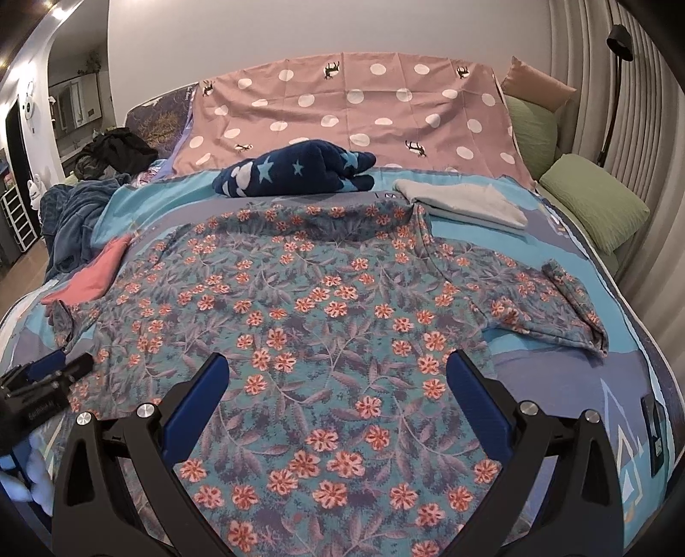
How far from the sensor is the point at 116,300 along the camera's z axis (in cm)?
25.6

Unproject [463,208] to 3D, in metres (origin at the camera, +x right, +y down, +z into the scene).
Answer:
(0.195, -0.111, 0.373)

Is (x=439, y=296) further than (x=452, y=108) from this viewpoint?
No

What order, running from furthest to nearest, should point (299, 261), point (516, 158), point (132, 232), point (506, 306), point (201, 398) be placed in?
point (516, 158) → point (132, 232) → point (299, 261) → point (506, 306) → point (201, 398)

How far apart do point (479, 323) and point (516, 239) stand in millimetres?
249

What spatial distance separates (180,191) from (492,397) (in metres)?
0.827

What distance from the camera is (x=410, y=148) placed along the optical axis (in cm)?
80.9

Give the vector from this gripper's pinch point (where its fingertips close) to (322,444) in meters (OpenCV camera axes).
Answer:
(-0.013, 0.072, 0.019)

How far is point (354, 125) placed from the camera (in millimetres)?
849

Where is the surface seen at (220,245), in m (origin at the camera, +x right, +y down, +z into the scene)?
(-0.160, -0.044, 0.328)

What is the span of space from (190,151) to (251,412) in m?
1.126

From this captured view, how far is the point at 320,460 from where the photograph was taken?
0.454ft

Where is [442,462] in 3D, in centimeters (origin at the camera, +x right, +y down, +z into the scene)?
(6.9, 12.2, 13.4)

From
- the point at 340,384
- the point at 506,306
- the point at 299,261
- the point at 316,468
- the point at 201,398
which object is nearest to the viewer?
the point at 201,398

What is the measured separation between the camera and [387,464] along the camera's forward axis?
0.137 m

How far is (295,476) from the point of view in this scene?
131mm

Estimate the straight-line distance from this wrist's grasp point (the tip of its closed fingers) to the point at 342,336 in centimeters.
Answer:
9.1

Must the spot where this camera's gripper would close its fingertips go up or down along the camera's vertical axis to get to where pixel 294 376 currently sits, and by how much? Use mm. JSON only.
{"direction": "down", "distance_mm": 39}

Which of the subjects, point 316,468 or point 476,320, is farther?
point 476,320

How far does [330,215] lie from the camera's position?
0.329 meters

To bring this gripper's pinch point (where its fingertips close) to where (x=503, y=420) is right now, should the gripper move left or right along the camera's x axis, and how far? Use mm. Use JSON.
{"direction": "right", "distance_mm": 49}

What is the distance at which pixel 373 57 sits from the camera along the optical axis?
861 millimetres

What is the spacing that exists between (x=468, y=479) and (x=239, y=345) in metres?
0.209

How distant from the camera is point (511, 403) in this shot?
0.216 ft

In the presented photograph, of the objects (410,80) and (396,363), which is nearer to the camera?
(396,363)

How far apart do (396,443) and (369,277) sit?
16.9cm

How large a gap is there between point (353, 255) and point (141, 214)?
719 millimetres
